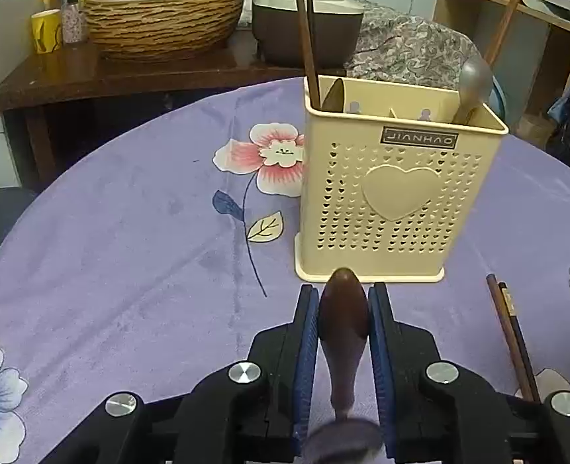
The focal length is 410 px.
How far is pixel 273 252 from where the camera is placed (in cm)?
36.4

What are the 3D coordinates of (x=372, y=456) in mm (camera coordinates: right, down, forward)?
(49, 142, 224)

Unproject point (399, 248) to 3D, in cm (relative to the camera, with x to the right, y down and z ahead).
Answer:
(9.2, 1.4, 31.9)

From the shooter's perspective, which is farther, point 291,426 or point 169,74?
point 169,74

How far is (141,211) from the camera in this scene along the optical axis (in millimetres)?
396

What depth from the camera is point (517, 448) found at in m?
0.062

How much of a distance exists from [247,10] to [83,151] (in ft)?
1.966

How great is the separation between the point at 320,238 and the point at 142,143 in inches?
11.98

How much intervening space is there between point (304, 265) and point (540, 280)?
0.235 meters

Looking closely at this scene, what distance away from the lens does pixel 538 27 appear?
37.45 inches

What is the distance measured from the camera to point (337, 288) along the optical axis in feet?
0.387

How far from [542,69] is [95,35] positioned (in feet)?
3.990

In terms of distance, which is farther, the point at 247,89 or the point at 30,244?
the point at 247,89

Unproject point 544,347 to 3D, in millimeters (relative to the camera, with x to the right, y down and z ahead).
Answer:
(215, 104, 285)

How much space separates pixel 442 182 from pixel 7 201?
92.7cm

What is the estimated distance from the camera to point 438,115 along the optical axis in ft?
1.005

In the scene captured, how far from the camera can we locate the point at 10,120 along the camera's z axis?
2.502ft

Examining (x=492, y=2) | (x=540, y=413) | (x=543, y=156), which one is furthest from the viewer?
(x=492, y=2)

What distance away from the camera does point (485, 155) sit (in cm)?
25.6

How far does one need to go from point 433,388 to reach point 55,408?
26.4 cm

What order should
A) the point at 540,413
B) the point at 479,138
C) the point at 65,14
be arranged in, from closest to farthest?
the point at 540,413, the point at 479,138, the point at 65,14

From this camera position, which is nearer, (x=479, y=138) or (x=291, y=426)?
(x=291, y=426)

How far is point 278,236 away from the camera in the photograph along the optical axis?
0.381 metres
